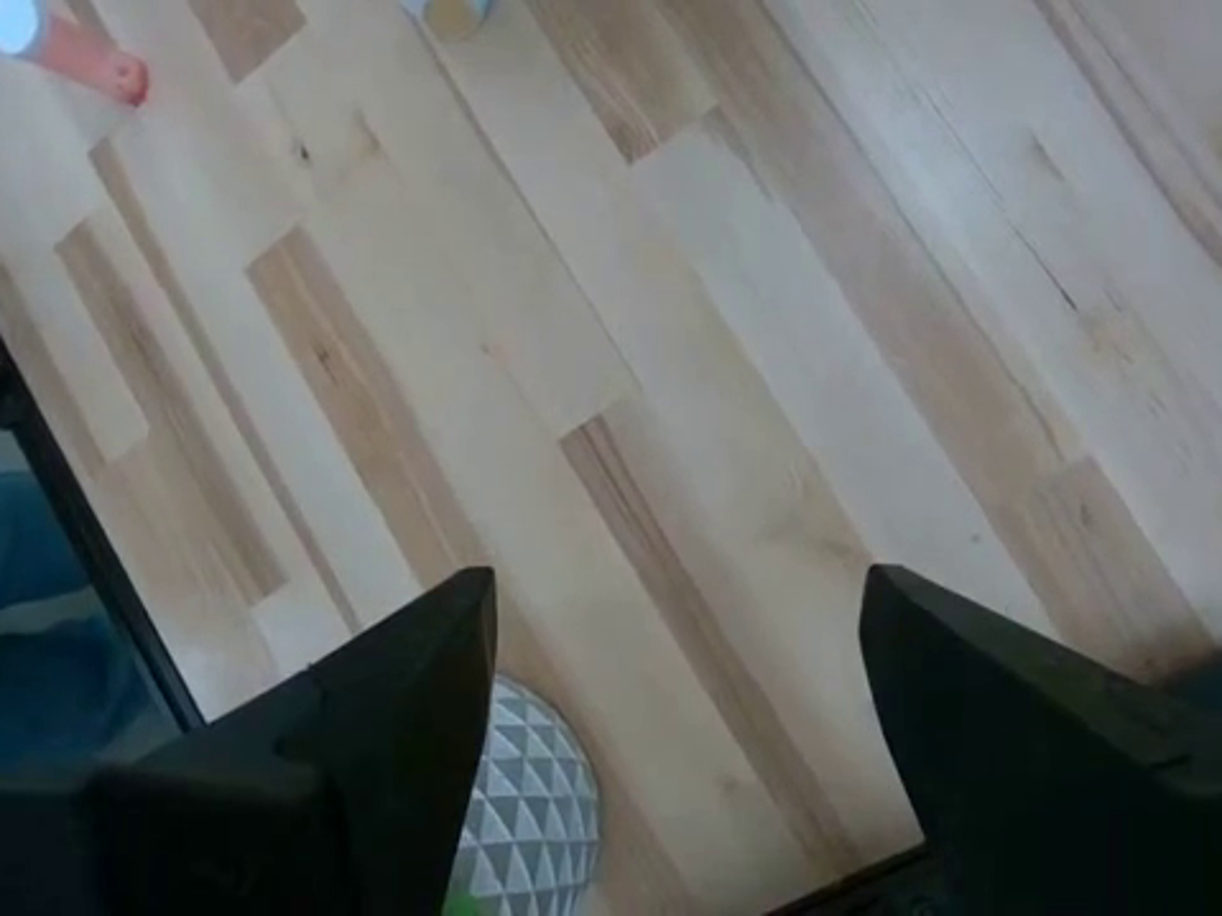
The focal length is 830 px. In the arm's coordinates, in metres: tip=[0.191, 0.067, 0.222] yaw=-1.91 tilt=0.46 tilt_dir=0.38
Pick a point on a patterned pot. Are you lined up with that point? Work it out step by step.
Patterned pot: at (526, 856)
Spot straight below the gripper: (814, 500)
Error right in the picture ≈ -0.086 m
Error up in the picture ≈ -0.116 m
Picture right, in the arm's axes = (cos(yaw), sin(yaw)) = (cos(-1.91), sin(-1.91)) = (-0.333, -0.943)
Picture up, in the arm's axes = (-sin(yaw), cos(yaw)) = (0.943, -0.333)
Move = error right × picture right + error up × picture up = -0.086 × (-0.333, -0.943) + (-0.116) × (0.943, -0.333) = (-0.081, 0.120) m
Target = tip + move = (0.191, 0.067) + (-0.081, 0.120) = (0.110, 0.187) m
Length of the move = √((-0.081)² + 0.120²) = 0.145 m
Lined up (within 0.02 m)? 0.145 ≥ 0.02, so no
